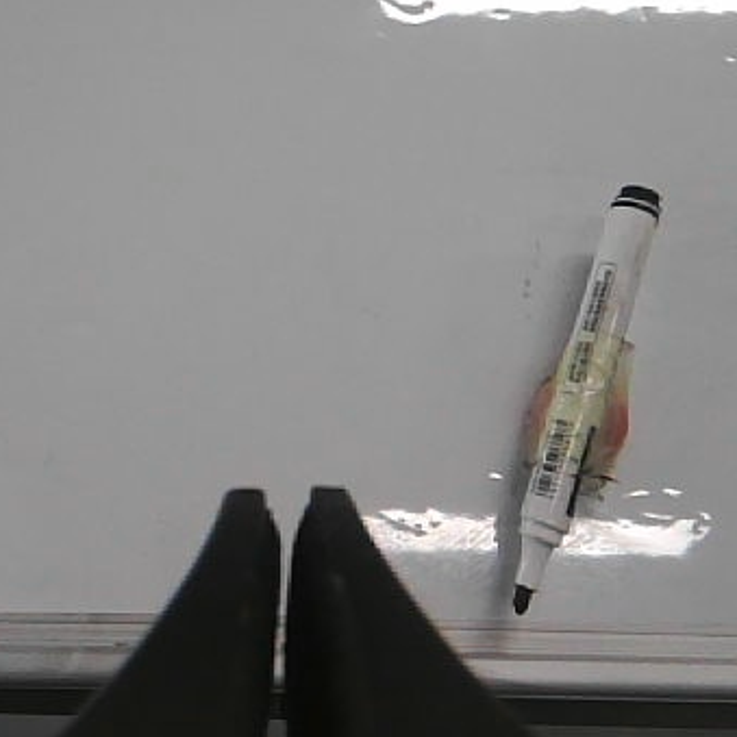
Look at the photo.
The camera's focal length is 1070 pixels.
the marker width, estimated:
1.6 cm
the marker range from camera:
33.2 cm
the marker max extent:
13.6 cm
